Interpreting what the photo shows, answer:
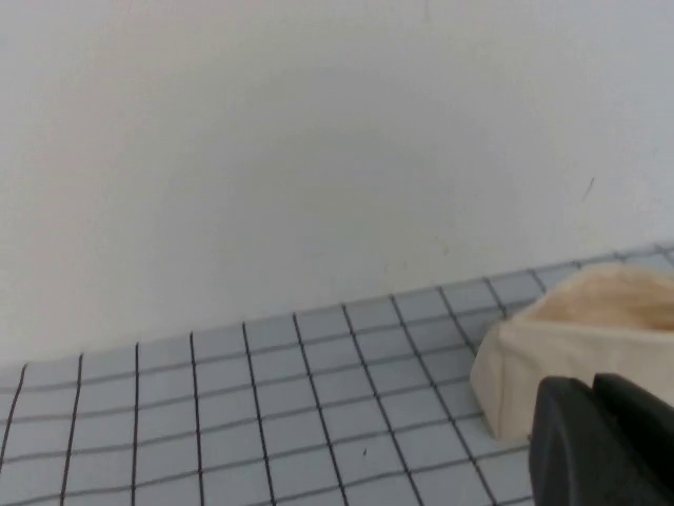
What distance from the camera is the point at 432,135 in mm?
542

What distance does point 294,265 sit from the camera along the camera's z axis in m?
0.589

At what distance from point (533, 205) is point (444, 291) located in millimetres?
118

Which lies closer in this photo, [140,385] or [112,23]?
[112,23]

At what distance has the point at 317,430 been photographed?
1.615ft

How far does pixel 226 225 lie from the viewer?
0.549 meters

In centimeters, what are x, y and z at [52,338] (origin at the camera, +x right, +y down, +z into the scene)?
(-25.3, 7.0, 57.9)

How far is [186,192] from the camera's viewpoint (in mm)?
523

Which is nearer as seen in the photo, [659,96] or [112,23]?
[112,23]

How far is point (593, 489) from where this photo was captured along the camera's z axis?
0.249ft

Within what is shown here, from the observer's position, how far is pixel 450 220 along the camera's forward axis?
23.63 inches

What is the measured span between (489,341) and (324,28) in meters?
0.255

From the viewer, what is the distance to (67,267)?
54.0cm

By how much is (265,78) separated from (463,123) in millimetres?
174

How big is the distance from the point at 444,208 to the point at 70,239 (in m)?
0.328

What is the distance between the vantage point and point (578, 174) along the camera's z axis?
60.1 centimetres

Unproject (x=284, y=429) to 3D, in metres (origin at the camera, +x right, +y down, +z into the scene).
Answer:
(-0.037, 0.131, 0.496)

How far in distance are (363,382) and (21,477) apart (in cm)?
27.0

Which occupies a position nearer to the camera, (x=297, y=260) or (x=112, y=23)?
(x=112, y=23)

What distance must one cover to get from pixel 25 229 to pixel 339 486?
12.48 inches

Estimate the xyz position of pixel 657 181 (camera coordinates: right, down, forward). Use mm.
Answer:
(317, -78, 626)
